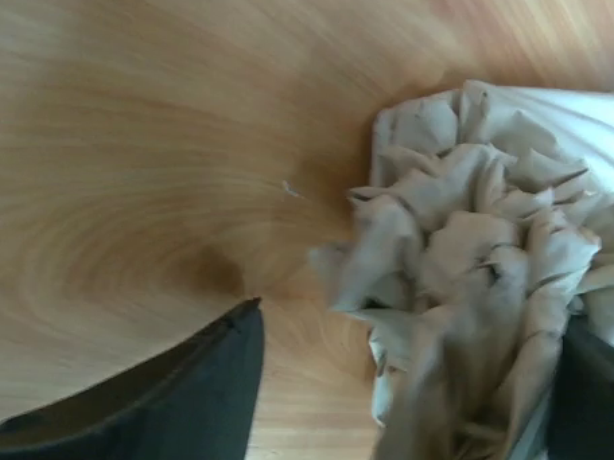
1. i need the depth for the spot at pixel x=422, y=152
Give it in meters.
0.149 m
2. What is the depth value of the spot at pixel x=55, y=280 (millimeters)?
124 mm
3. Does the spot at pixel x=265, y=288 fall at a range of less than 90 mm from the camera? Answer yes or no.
no
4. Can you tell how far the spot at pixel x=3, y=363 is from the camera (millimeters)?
126 mm
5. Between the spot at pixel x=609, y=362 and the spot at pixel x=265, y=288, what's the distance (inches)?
3.6 in
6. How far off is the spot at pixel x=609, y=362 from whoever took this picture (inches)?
3.7 in
